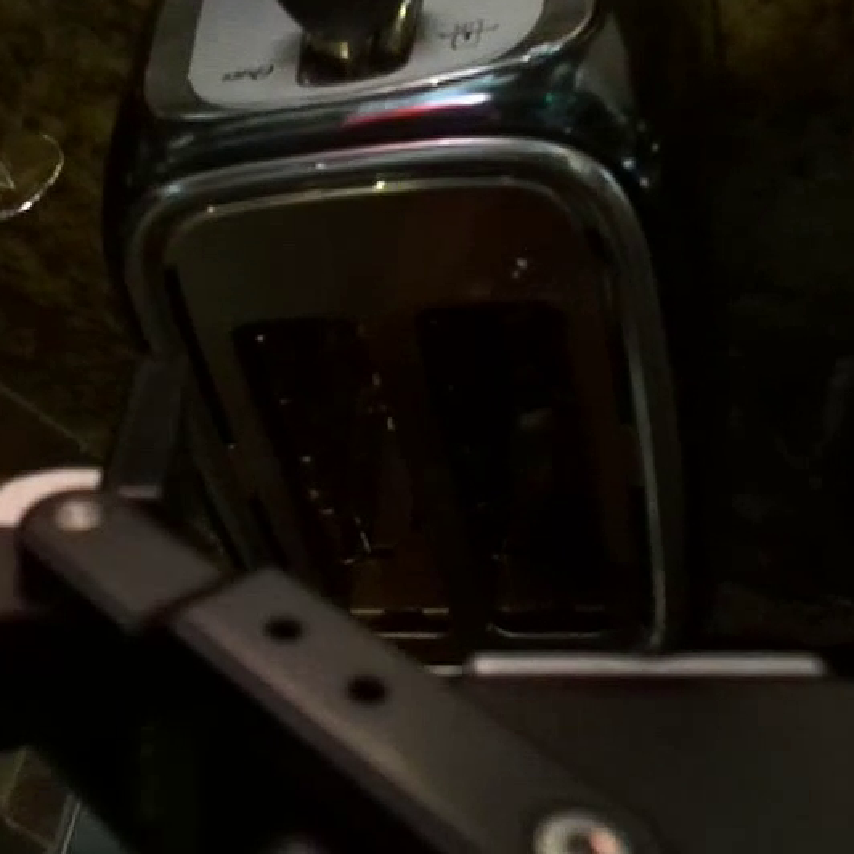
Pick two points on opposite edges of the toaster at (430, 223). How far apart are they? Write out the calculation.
True size ≈ 14.4 cm
Endpoints: (106, 223), (703, 223)
Apparent size = 703 - 106 = 597 px
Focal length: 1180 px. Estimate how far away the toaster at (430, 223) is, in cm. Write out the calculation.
Depth = focal length × true size / apparent size = 1180 × 14.4 / 597 = 28.5 cm
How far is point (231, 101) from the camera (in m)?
0.290
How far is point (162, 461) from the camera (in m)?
0.128
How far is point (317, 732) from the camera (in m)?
0.080
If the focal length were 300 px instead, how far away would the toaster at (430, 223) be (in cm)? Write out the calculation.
Depth = focal length × true size / apparent size = 300 × 14.4 / 597 = 7.2 cm
